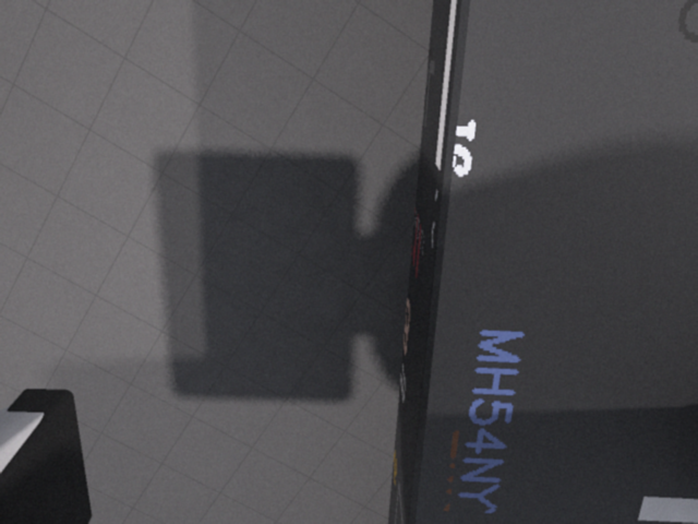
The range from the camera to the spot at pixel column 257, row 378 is 0.119 meters.
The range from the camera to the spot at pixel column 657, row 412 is 0.085 meters.
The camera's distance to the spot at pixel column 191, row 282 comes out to 0.112 meters.
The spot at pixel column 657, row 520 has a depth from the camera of 0.091 meters.
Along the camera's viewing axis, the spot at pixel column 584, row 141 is 0.072 meters out.
